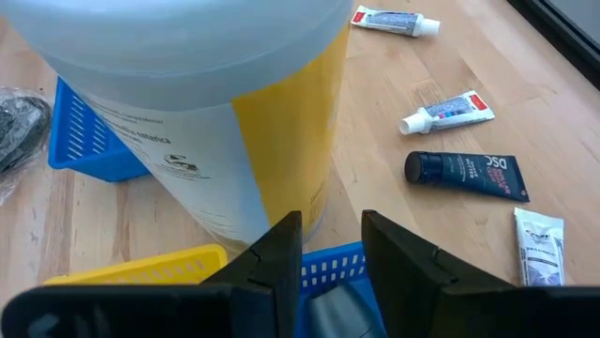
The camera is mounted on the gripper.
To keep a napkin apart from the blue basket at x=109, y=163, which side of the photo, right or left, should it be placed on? right
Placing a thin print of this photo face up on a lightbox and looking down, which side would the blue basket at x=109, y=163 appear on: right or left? left
